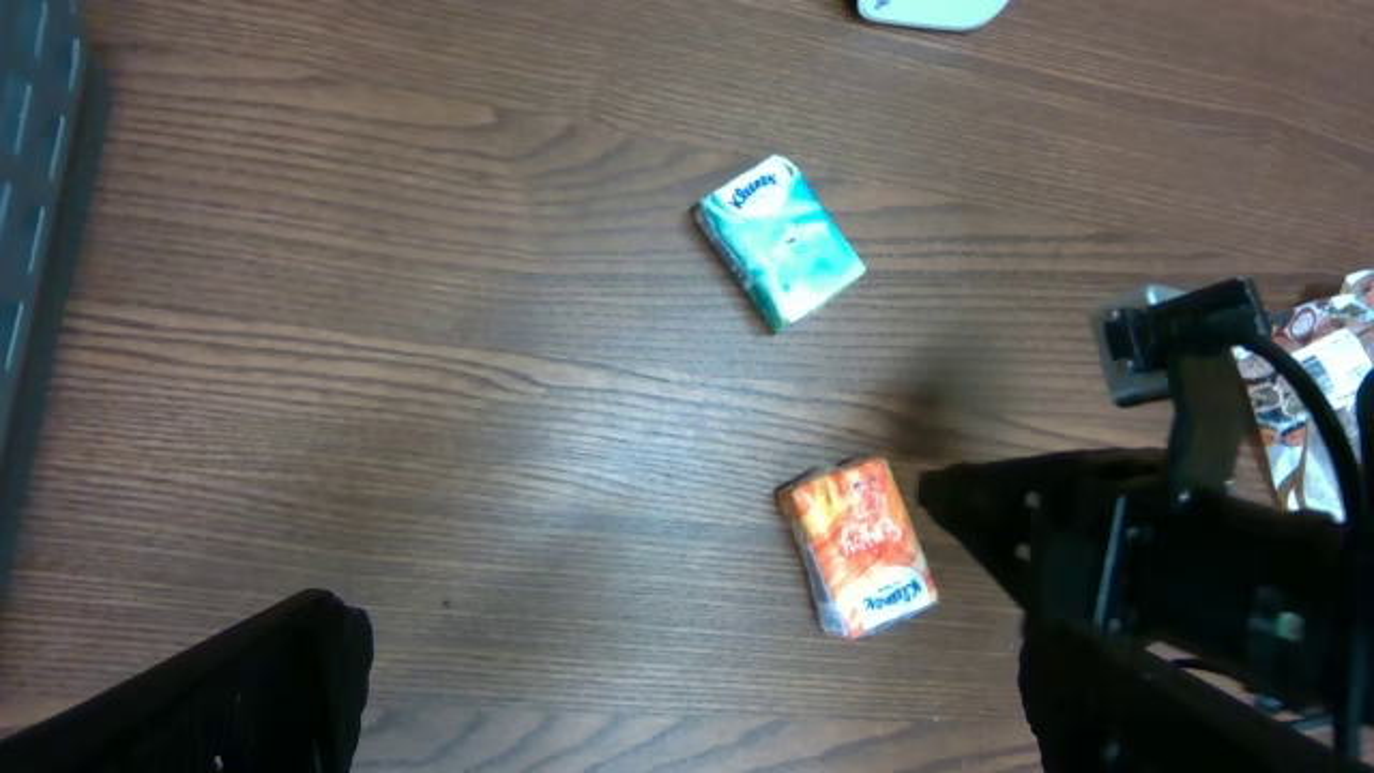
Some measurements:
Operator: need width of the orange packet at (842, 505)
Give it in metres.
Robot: 0.054
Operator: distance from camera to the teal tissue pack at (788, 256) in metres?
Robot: 0.337
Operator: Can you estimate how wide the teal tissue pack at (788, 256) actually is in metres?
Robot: 0.055
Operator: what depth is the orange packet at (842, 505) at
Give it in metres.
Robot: 0.328
